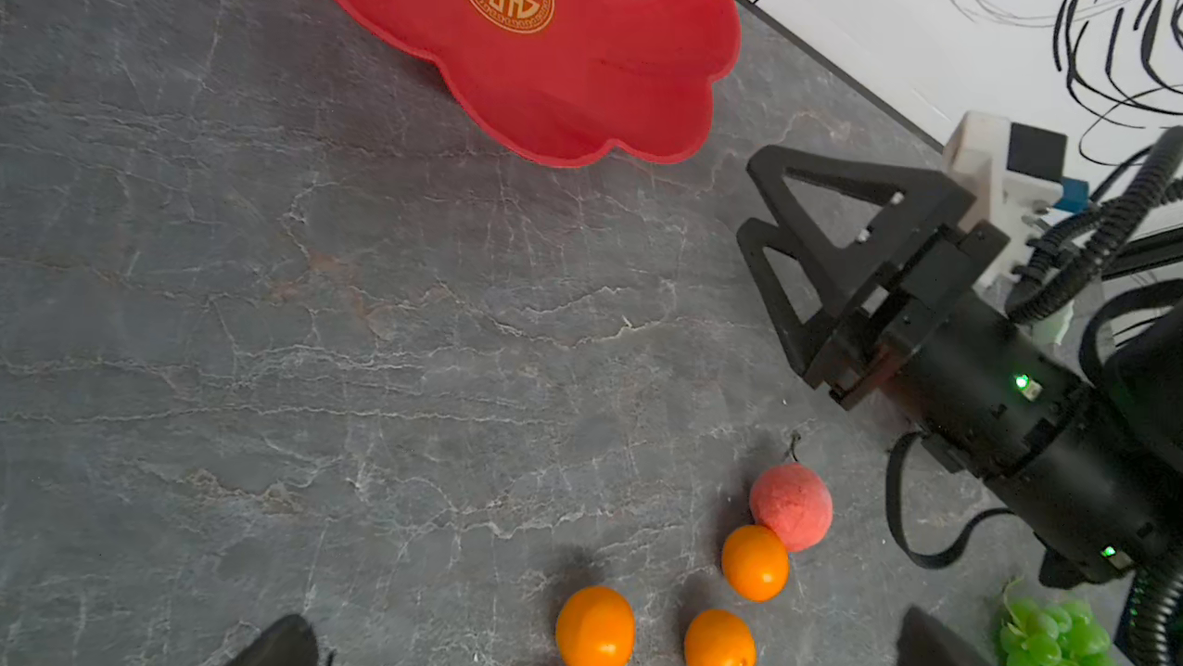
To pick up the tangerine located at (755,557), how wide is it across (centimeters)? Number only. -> 3.3
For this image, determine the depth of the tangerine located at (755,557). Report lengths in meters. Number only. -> 0.308
